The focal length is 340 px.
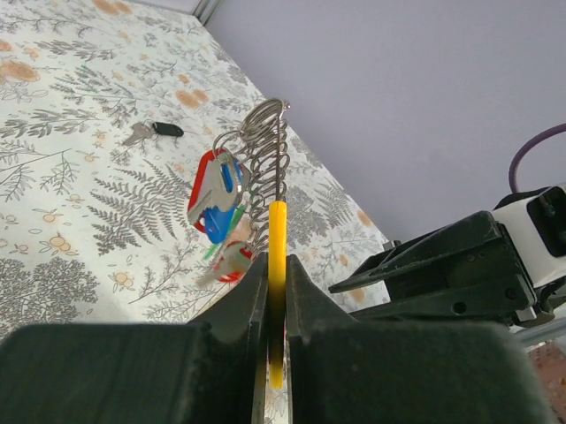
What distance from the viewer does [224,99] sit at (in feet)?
2.041

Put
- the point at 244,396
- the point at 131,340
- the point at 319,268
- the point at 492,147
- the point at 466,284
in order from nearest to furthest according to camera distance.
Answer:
1. the point at 131,340
2. the point at 244,396
3. the point at 466,284
4. the point at 319,268
5. the point at 492,147

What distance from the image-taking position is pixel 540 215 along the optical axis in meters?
0.229

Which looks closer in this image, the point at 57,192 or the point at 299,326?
the point at 299,326

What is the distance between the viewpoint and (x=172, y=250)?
0.358 m

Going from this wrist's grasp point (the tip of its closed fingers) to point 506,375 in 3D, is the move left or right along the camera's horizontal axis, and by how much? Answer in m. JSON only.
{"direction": "right", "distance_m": 0.024}

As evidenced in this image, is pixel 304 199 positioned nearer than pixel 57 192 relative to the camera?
No

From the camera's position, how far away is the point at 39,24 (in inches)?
16.69

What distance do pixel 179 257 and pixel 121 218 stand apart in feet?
0.227

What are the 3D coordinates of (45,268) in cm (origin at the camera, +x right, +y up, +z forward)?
(-18.9, -4.1, 26.8)

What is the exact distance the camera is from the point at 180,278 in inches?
13.59

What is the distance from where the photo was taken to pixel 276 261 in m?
0.111

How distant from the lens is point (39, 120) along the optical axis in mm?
343

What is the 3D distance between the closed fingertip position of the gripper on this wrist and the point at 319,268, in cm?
37.1

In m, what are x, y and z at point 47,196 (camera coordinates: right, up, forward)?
(-0.212, 0.018, 0.303)

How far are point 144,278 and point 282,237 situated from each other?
0.254 metres

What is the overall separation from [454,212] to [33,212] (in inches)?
28.04

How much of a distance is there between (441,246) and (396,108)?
529 millimetres

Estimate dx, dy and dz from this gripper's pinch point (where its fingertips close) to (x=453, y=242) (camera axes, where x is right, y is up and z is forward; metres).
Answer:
(0.120, 0.001, 0.088)

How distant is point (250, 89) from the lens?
722mm

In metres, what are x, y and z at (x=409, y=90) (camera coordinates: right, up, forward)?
(0.246, 0.249, 0.675)

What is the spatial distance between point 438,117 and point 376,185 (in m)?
0.184

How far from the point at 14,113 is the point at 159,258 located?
19.7cm

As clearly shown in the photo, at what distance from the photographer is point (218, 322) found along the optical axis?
7.6 centimetres

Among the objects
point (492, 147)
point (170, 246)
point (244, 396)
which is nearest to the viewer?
point (244, 396)

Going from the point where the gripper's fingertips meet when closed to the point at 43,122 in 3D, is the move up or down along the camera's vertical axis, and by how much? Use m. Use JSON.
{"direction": "up", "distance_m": 0.115}

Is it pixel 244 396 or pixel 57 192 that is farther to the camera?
pixel 57 192
